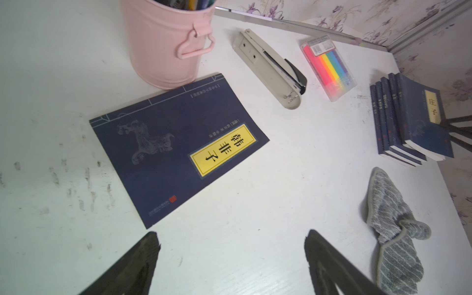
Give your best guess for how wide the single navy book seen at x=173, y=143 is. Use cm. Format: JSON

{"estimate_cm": 12.9}

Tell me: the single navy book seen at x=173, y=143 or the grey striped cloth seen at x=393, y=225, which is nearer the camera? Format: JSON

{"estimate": "single navy book"}

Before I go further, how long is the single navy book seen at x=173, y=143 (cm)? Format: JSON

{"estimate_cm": 18.3}

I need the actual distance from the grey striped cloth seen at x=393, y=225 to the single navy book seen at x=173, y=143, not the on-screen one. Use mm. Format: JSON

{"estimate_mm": 408}

